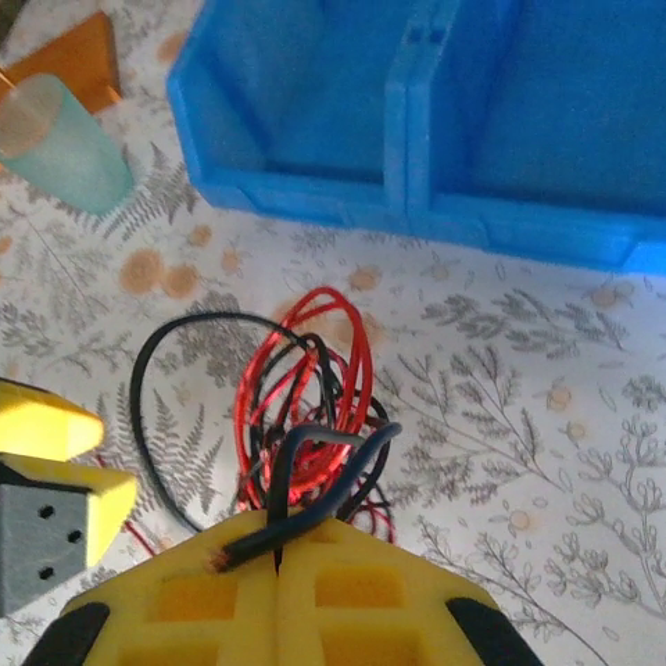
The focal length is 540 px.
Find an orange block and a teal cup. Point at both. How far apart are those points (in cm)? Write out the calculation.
Orange block: pixel (81, 56), depth: about 54.4 cm
Teal cup: pixel (40, 132), depth: about 38.3 cm
Difference in the image plane: about 14.1 cm
Depth difference = 54.4 - 38.3 = 16.1 cm
Total distance = sqrt(difference in the image plane^2 + depth difference^2) = sqrt(14.1^2 + 16.1^2) = 21.4 cm
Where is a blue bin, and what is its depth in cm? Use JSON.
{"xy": [522, 128], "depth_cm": 34.3}
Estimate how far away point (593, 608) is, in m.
0.252
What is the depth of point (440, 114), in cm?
27.1
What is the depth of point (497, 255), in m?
0.326
